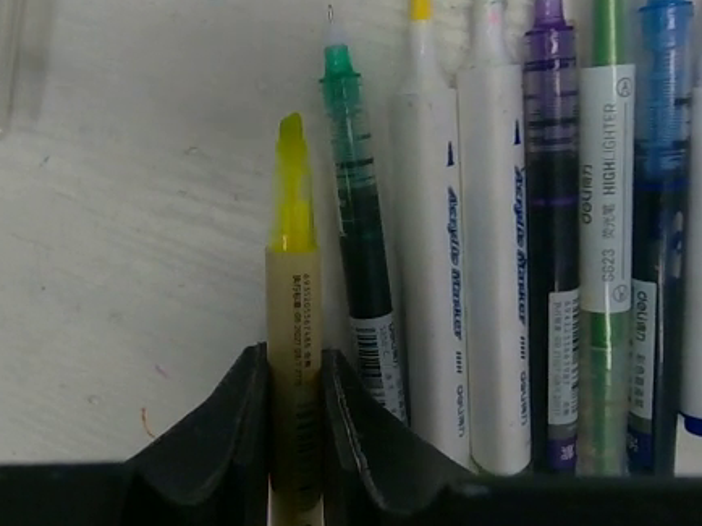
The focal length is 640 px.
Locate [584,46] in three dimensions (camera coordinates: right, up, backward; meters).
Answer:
(0.045, 0.042, -0.126)

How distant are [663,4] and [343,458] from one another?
10.0cm

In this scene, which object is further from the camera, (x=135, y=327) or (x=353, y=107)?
(x=135, y=327)

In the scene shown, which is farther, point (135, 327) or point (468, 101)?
point (135, 327)

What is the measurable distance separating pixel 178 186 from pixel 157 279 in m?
0.02

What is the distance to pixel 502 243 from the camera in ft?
0.43

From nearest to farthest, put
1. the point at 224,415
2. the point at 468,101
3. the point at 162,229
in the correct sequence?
the point at 224,415 → the point at 468,101 → the point at 162,229

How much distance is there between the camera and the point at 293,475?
0.409 ft

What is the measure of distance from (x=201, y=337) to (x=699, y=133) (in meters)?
0.12

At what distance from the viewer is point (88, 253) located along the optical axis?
0.15m

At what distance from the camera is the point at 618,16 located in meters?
0.12

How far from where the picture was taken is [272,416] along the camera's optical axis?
125 millimetres

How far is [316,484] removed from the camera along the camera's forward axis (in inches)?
5.01

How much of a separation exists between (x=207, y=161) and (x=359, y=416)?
0.07m

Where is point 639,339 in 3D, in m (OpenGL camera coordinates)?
(0.058, -0.015, -0.134)

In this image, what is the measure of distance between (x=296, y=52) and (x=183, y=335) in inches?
2.85

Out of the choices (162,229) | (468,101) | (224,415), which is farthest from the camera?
(162,229)

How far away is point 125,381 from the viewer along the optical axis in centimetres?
16.1

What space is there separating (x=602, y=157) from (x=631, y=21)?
25 mm

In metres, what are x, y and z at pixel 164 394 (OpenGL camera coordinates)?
(-0.048, -0.034, -0.160)

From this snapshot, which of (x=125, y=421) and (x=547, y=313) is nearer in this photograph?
(x=547, y=313)

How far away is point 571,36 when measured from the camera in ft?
0.40

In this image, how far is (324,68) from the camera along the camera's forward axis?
0.14 m
